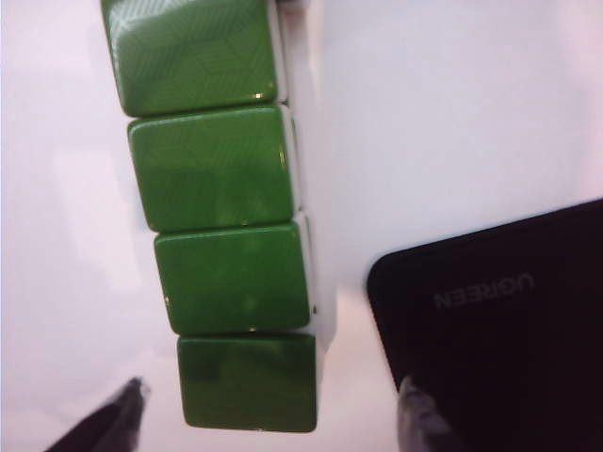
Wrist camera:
[request] closer to camera: the end tile seen at (247, 381) or the surface at (443, 217)? Reply in plain English.
[reply] Looking at the end tile seen at (247, 381) and the surface at (443, 217), the camera sits closer to the end tile seen at (247, 381).
[request] How far away from the viewer does the surface at (407, 50) sit? Reply in plain English.
[reply] From where the picture was taken, the surface at (407, 50) is about 0.146 m away.
[request] the surface at (582, 195) vs the surface at (158, 226), which is further away
Reply in plain English.
[reply] Comparing the surface at (582, 195) with the surface at (158, 226), the object at greater depth is the surface at (582, 195).
[request] Of the surface at (431, 282) and the surface at (274, 87), which has the smaller depth? Reply in plain English.
[reply] Of the surface at (274, 87) and the surface at (431, 282), the one nearer the lens is the surface at (274, 87).
